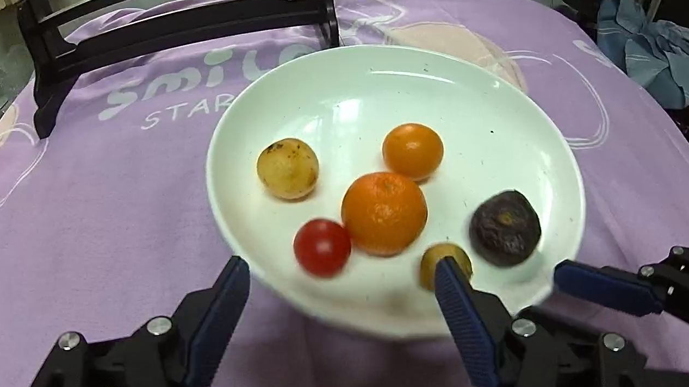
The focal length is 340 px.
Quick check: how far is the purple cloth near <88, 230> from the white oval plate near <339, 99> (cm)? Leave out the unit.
22.2
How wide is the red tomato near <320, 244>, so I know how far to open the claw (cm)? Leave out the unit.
2.8
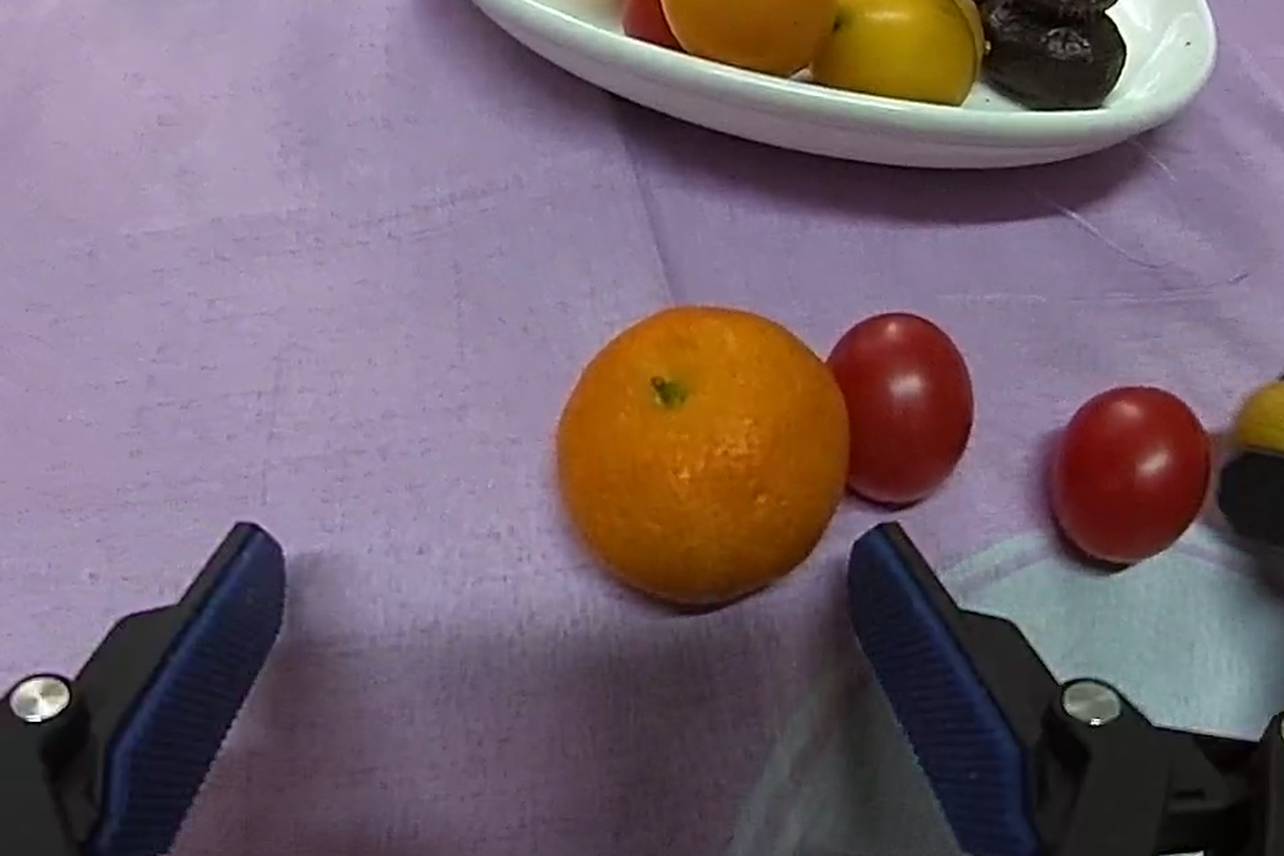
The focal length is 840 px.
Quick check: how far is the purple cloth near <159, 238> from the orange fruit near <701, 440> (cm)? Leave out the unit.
13.8
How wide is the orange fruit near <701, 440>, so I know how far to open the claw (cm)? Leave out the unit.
4.1
